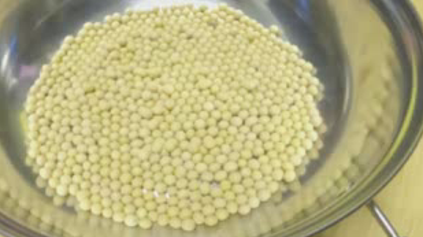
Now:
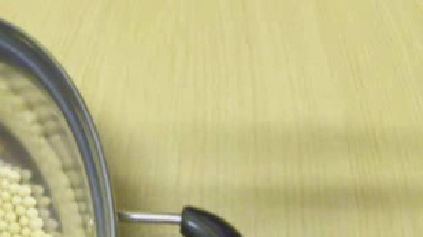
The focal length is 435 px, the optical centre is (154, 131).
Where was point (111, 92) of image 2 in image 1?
hidden
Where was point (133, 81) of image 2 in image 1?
hidden
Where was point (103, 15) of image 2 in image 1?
out of view
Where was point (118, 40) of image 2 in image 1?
hidden
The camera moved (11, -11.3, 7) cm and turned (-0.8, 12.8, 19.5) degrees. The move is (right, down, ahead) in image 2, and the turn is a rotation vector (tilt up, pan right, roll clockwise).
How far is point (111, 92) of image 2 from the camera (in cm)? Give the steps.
In image 1: hidden, so can't triangulate
Depth by eye ≈ 25.7 cm
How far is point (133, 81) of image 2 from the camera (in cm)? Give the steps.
In image 1: hidden, so can't triangulate
Depth by eye ≈ 25.9 cm
